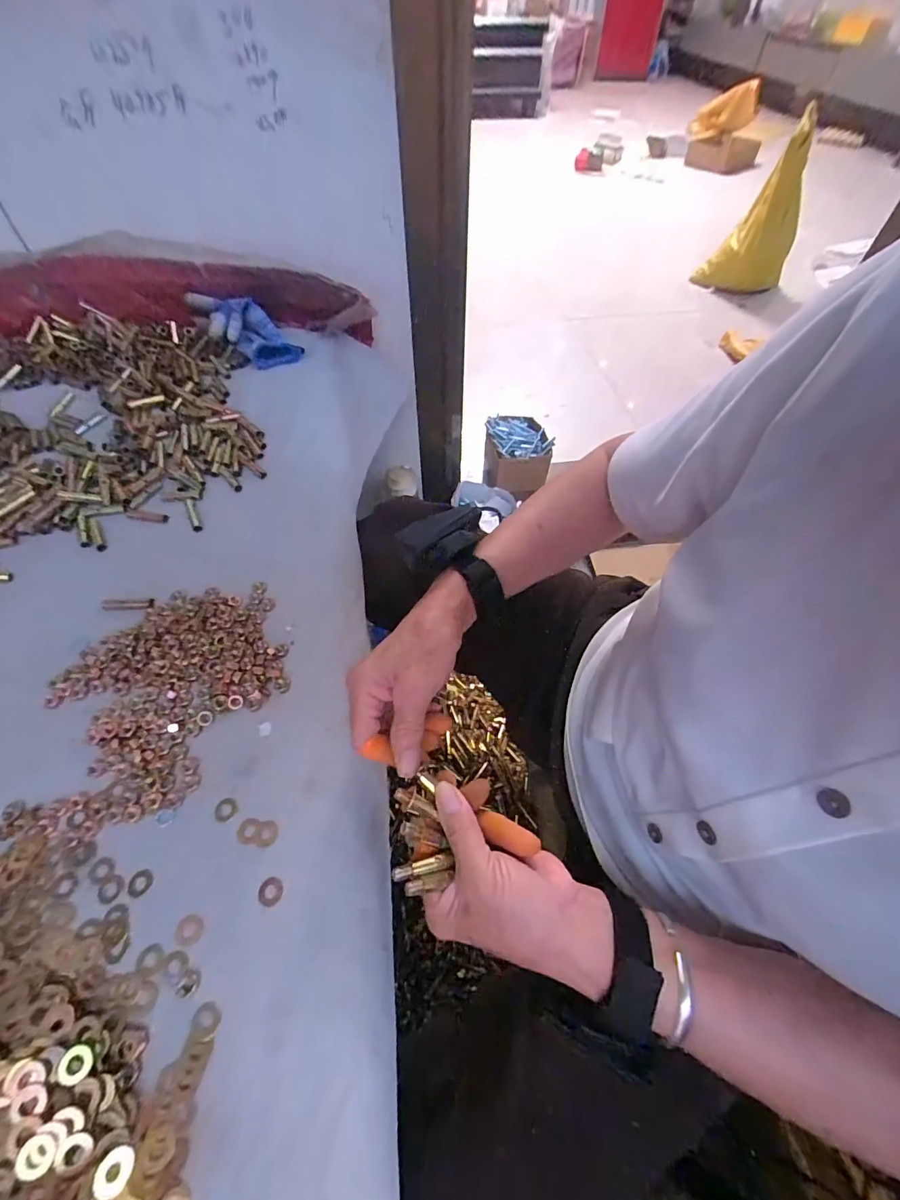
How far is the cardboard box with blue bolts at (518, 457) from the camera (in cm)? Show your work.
Endpoints: (518, 415), (518, 500)
Physical size ~ 22.4 cm
Size in pixels = 500 - 415 = 85 px
Focal length ~ 450 px
Distance = focal length * physical size / size in pixels = 450 * 22.4 / 85 = 118.6 cm
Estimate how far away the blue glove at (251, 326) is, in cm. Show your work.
Endpoints: (195, 293), (295, 363)
Physical size ~ 17.7 cm
Size in pixels = sqrt((295 - 195)**2 + (363 - 293)**2) = 122 px
Distance = focal length * physical size / size in pixels = 450 * 17.7 / 122 = 65.3 cm
